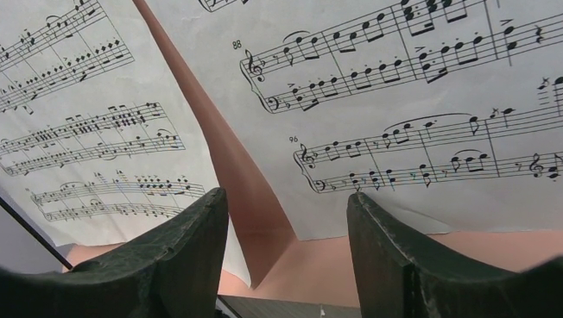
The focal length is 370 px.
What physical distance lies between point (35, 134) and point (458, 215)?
0.223 metres

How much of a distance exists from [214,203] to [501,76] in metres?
0.094

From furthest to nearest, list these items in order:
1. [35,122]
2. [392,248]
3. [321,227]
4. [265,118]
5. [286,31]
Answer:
[35,122]
[321,227]
[265,118]
[286,31]
[392,248]

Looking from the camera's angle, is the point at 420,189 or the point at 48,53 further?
the point at 48,53

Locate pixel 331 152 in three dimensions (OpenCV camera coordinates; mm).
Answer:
(18, -3, 133)

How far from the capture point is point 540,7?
0.274 ft

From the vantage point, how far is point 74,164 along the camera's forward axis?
0.220m

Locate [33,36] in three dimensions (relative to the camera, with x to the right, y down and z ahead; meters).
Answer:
(-0.106, -0.053, 0.161)

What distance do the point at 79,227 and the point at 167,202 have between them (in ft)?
0.358

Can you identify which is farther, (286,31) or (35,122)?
(35,122)

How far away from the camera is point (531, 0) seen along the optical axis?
8.3 centimetres

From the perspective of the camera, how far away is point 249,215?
0.173 meters

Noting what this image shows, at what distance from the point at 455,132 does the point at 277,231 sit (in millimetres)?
96

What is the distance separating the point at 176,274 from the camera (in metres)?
0.085

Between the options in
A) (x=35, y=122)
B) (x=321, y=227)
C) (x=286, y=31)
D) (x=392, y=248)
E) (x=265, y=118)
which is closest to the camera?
(x=392, y=248)

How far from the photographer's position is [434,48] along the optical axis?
98 mm

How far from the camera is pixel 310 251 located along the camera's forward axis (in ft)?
0.544

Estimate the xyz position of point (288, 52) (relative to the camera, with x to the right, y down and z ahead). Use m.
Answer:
(0.002, -0.033, 0.115)

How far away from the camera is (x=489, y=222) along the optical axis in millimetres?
127

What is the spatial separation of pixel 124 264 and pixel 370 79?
0.081 m

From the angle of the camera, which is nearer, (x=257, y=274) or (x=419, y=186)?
(x=419, y=186)

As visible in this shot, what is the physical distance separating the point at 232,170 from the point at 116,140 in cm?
6.6

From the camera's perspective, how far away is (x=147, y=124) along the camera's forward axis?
0.165 metres
